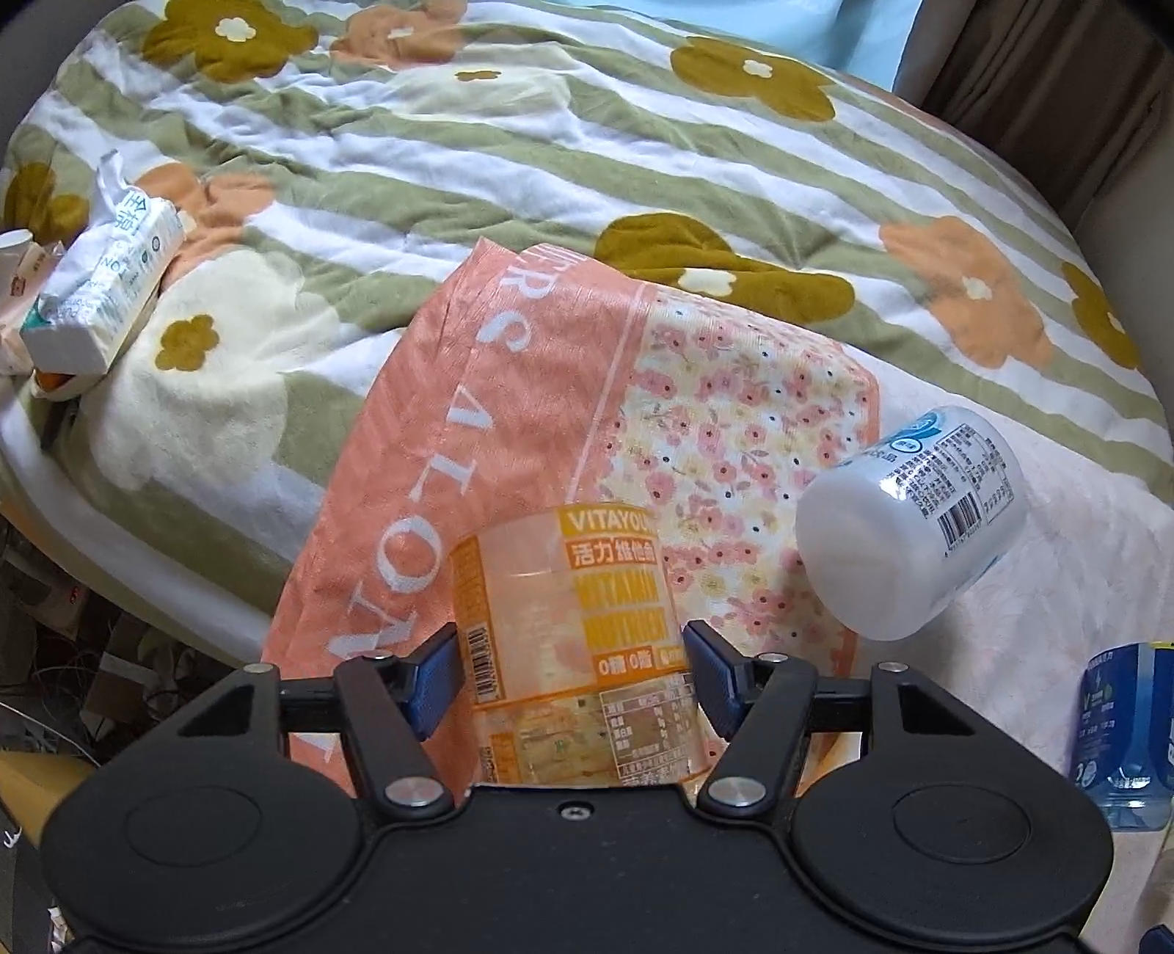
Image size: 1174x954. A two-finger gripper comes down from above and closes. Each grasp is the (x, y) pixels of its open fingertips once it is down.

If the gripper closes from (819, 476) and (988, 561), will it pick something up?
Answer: No

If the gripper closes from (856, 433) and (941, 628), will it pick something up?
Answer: Yes

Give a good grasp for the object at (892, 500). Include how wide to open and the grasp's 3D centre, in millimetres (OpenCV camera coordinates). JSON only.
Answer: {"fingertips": [[858, 421], [965, 619]], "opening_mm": 81, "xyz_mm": [117, 4, 163]}

